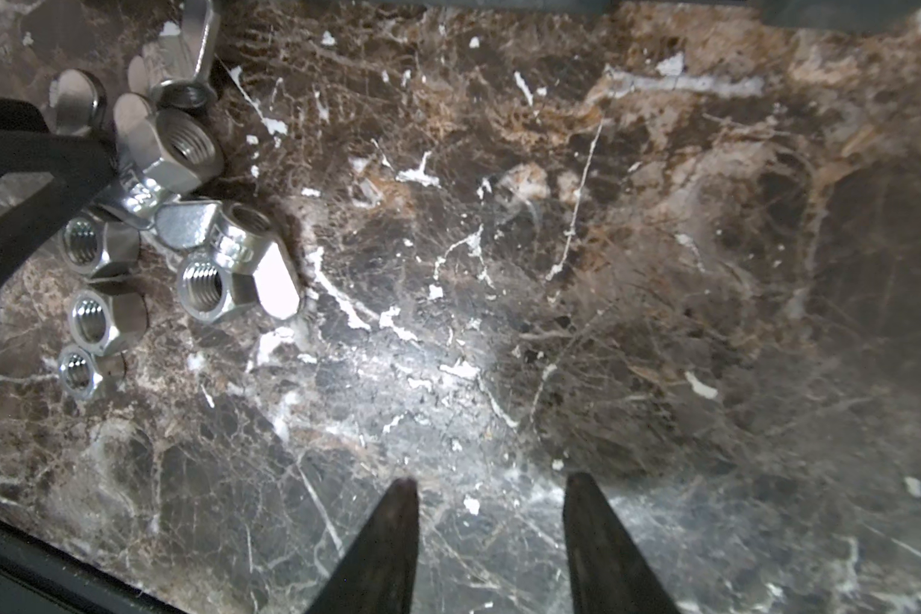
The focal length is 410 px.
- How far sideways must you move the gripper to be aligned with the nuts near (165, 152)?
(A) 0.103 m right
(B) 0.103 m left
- B
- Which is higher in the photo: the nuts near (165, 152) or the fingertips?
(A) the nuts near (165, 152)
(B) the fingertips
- A
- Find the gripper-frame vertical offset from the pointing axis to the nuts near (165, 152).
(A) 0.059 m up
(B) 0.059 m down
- A
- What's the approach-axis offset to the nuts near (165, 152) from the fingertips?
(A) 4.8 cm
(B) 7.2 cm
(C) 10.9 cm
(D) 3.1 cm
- B
